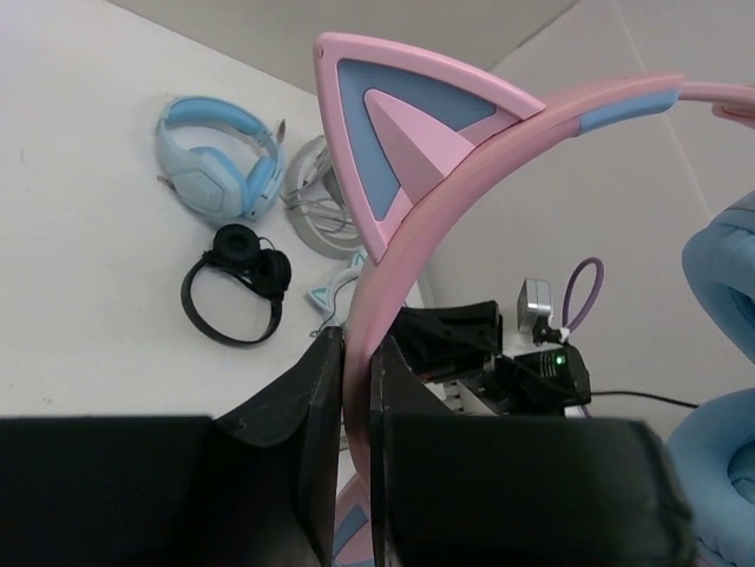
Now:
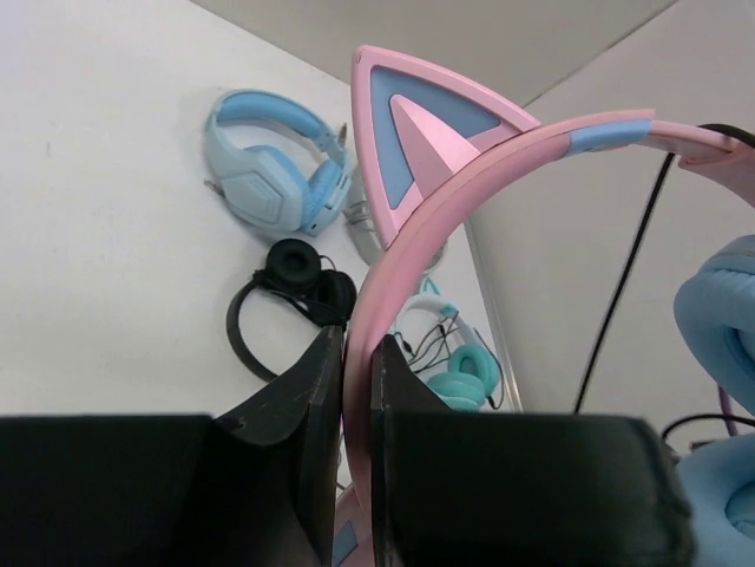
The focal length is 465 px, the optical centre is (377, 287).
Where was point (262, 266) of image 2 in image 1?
[210, 247]
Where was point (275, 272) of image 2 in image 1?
[221, 252]
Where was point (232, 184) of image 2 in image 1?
[181, 180]
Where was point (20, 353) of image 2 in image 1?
[13, 321]
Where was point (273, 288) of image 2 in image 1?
[219, 266]
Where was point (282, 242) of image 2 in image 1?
[226, 227]
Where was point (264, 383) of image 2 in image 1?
[215, 343]
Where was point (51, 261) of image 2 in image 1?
[31, 248]
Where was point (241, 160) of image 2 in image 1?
[187, 159]
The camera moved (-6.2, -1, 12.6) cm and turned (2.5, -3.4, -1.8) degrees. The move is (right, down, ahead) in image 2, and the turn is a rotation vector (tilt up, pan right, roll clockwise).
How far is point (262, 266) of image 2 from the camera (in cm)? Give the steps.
Same point in image 1: (210, 247)
Lens distortion: small
With the camera's turn undone = (210, 247) rotated by (-2.5, 3.4, 1.8) degrees = (242, 263)
Disparity in x = 242 − 262 = -20 px
Pixels from centre = 242 − 377 = -135 px
Depth = (focal length × move right − pixels from centre × move ahead) ÷ disparity = (465 × (-6.2) − (-135) × 12.6) ÷ (-20) = (-2883 − (-1701)) ÷ (-20) = -1182 ÷ (-20) = 59.1 cm
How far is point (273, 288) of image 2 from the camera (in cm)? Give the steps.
Same point in image 1: (219, 266)
Lens distortion: small
With the camera's turn undone = (219, 266) rotated by (-2.5, 3.4, 1.8) degrees = (250, 282)
Disparity in x = 250 − 273 = -23 px
Pixels from centre = 250 − 377 = -127 px
Depth = (focal length × move right − pixels from centre × move ahead) ÷ disparity = (465 × (-6.2) − (-127) × 12.6) ÷ (-23) = (-2883 − (-1600.2)) ÷ (-23) = -1282.8 ÷ (-23) = 55.8 cm
